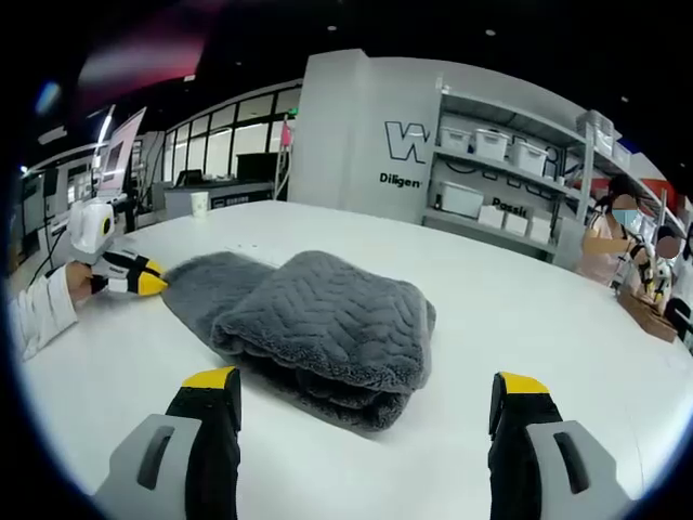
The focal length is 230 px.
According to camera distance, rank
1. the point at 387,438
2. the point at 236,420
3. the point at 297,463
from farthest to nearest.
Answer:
the point at 387,438 > the point at 297,463 > the point at 236,420

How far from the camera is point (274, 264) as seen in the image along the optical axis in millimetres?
381

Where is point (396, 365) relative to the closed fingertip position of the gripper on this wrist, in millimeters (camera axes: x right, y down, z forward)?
(13, 7, 12)

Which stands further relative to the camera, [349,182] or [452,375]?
[349,182]

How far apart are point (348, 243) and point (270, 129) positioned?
3936mm

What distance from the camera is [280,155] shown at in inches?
95.56

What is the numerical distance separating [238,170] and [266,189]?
157.8 cm

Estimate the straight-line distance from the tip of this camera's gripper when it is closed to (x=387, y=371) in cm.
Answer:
1.5

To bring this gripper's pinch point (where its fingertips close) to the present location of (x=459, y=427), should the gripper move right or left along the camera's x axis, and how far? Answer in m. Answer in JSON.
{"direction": "right", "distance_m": 0.070}

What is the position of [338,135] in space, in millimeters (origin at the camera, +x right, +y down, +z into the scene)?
(-248, -1602, 2391)

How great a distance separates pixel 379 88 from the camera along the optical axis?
2.065 meters

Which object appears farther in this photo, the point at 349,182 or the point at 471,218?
the point at 349,182

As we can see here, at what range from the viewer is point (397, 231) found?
74.8 cm

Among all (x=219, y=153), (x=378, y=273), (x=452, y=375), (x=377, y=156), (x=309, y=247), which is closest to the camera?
(x=452, y=375)

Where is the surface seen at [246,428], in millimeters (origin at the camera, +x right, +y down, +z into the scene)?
(-80, 113, 120)

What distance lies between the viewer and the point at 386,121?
222.1 cm

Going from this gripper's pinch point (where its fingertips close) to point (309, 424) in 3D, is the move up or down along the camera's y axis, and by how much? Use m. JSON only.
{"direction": "down", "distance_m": 0.056}

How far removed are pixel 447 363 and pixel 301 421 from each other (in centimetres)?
15.5

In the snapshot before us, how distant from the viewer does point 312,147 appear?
249.7cm

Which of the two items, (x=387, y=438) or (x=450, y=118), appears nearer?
(x=387, y=438)

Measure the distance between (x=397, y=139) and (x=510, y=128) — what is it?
1.323m

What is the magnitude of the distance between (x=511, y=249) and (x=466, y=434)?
260.9 centimetres

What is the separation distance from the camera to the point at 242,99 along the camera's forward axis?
123.11 inches

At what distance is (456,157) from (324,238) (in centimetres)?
180.4

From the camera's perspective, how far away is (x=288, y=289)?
203mm

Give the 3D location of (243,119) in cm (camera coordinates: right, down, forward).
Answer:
(-226.5, -293.9, 332.8)

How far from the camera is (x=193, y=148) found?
3.988 m
